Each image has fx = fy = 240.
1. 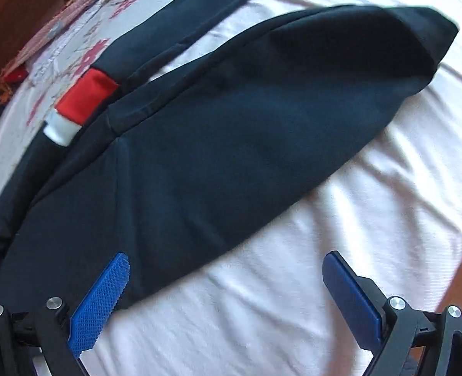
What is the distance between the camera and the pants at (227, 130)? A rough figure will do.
Approx. 7 inches
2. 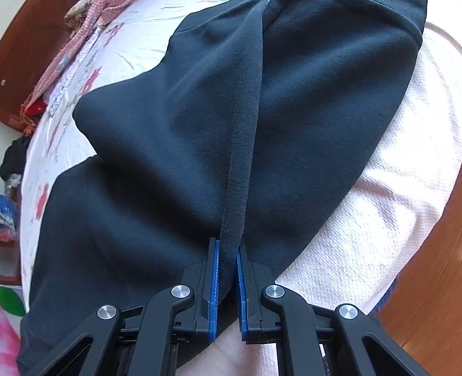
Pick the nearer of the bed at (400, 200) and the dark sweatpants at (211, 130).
The bed
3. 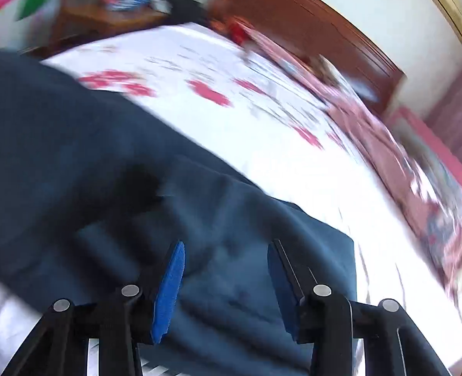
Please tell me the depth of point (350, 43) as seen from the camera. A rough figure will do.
Approx. 60 inches
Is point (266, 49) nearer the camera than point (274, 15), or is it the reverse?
Point (266, 49)
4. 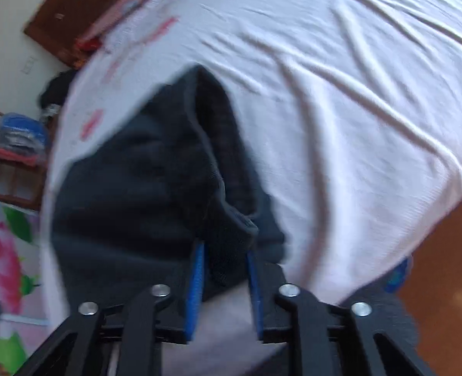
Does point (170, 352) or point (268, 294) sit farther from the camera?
Point (170, 352)
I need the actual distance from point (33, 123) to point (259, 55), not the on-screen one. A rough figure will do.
Approx. 58 inches
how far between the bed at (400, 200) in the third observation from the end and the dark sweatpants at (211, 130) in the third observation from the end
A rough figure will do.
Approx. 4 inches
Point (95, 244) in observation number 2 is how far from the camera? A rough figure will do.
Approx. 6 inches
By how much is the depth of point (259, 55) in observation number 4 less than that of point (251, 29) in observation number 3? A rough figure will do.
36 inches
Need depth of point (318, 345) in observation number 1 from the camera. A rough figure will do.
Approx. 4 inches
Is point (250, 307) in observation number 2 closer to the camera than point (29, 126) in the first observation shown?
Yes
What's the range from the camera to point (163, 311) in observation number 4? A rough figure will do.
Approx. 3 inches
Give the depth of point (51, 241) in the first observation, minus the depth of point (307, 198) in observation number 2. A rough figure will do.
4 inches
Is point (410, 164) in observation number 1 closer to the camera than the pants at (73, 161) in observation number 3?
Yes
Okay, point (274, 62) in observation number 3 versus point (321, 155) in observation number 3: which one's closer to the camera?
Point (321, 155) in observation number 3
